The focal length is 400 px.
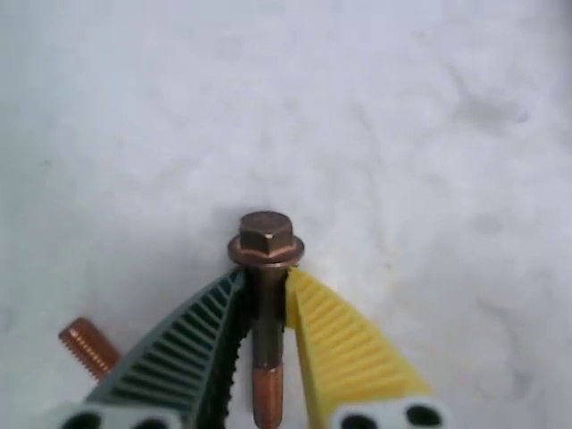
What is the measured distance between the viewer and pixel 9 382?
14.2 centimetres

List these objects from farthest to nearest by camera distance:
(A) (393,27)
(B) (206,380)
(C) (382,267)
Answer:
(C) (382,267) → (A) (393,27) → (B) (206,380)

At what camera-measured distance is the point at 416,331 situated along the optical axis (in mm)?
133

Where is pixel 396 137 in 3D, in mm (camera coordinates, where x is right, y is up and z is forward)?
(31, 22, 114)

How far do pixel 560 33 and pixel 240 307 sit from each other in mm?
113

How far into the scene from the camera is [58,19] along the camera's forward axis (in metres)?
0.107

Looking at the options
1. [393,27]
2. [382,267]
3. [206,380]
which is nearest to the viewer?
[206,380]

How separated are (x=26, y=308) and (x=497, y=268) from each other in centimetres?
15.1

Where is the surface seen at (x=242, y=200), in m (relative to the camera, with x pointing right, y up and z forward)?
(-0.013, 0.004, 0.121)

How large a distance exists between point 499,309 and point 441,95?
71 mm

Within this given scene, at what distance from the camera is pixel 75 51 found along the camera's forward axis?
0.359ft

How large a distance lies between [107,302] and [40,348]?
31 mm

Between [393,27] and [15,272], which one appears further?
[15,272]

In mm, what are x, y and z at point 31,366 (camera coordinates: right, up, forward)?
(-88, -53, 140)

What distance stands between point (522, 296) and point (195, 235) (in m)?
0.105

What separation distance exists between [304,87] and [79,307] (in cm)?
10.0

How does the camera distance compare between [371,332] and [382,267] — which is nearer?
[371,332]

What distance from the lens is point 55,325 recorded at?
13.5 centimetres

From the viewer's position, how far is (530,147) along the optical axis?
11.4 centimetres

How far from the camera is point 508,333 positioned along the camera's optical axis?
0.434ft

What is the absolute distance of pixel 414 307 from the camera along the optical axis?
130 millimetres

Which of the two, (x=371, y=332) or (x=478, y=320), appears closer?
(x=371, y=332)

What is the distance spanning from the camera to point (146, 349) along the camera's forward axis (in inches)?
3.59
